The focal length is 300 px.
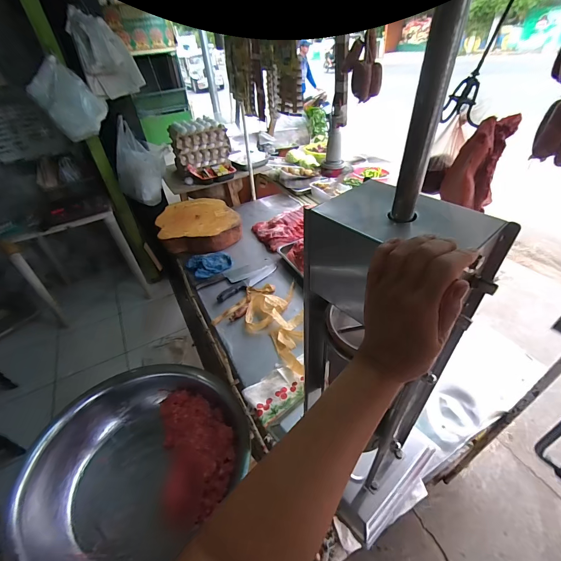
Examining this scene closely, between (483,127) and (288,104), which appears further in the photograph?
(288,104)

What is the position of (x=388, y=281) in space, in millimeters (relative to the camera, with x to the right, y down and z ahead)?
(99, 1, 276)

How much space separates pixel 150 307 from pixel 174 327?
0.248m

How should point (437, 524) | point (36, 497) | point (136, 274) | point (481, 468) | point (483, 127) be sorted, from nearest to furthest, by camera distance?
point (483, 127)
point (36, 497)
point (437, 524)
point (481, 468)
point (136, 274)

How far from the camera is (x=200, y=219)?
1.435 metres

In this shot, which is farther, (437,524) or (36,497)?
(437,524)

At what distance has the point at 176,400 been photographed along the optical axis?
0.997 m

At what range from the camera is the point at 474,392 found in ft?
2.676

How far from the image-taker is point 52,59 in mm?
1405

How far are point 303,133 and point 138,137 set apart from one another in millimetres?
1110

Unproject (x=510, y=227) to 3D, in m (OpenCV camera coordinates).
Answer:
(0.236, -0.054, 0.309)

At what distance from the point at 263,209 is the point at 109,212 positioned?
893mm

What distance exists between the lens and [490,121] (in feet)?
1.796

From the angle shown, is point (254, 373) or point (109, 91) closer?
point (254, 373)

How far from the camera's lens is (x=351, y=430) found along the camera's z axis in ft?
0.893

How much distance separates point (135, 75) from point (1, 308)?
1.663m

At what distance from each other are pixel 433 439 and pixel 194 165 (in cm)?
167.0

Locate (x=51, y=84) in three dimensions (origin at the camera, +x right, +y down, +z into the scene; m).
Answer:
(-1.077, -0.917, 1.412)

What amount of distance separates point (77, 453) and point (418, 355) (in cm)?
106.1

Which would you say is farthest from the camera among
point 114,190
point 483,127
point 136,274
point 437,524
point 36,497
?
point 136,274

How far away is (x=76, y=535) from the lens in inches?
30.03

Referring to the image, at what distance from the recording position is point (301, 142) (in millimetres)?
2231

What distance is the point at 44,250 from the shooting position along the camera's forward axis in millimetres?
2032
